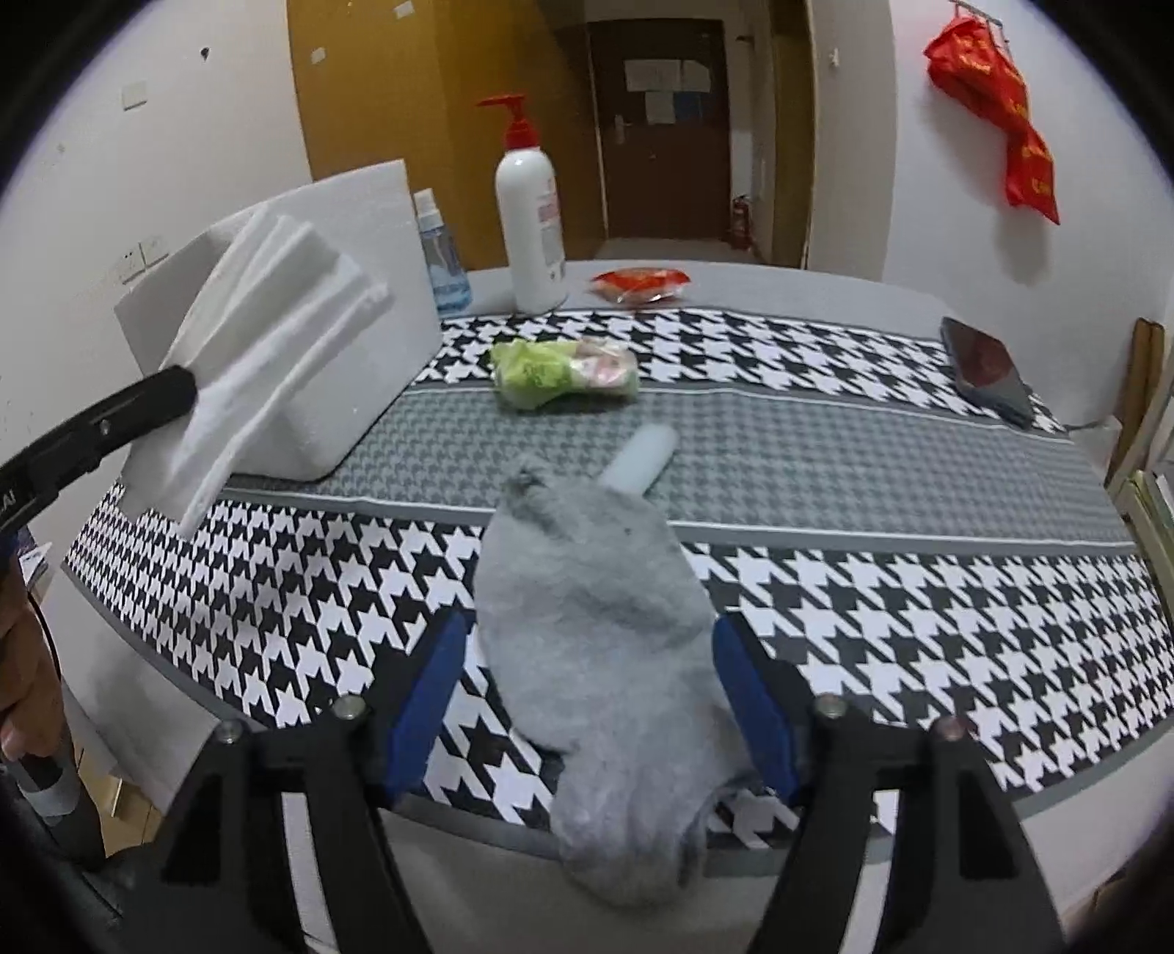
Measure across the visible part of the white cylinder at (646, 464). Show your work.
True size ≈ 2.2 cm
Endpoints: (624, 446), (660, 475)
Size in pixels = √((660 − 624)² + (475 − 446)²) = 46 px
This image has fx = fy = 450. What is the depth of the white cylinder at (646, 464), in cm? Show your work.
Distance = focal length × true size / size in pixels = 450 × 2.2 / 46 = 21.5 cm
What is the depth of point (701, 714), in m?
0.121
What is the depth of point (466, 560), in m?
0.185
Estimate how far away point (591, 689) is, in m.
0.135
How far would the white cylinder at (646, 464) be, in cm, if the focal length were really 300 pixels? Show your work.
Distance = focal length × true size / size in pixels = 300 × 2.2 / 46 = 14.3 cm
